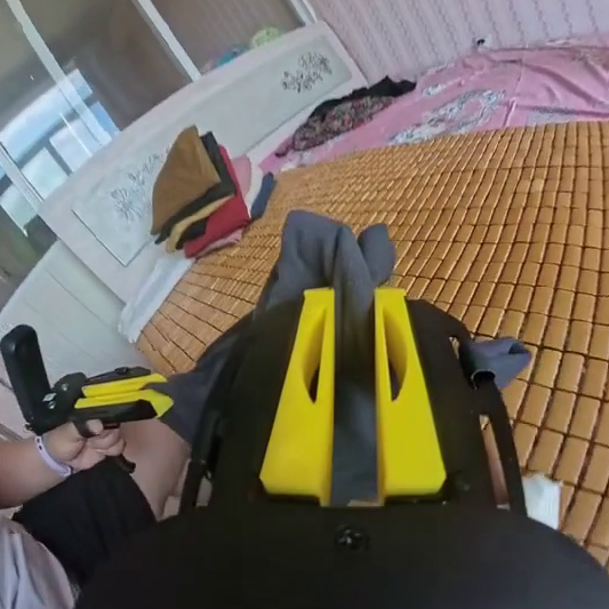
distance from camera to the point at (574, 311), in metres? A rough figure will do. 0.27 m
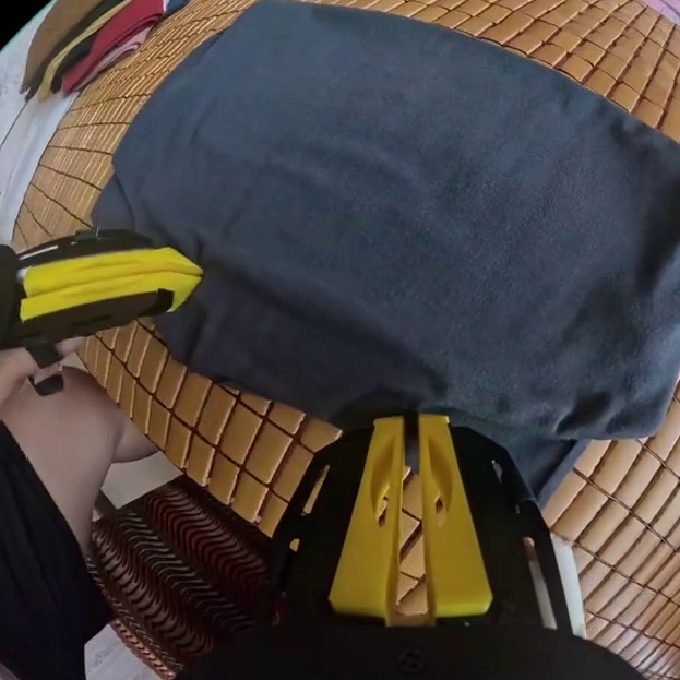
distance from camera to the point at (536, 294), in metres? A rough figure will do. 0.15 m
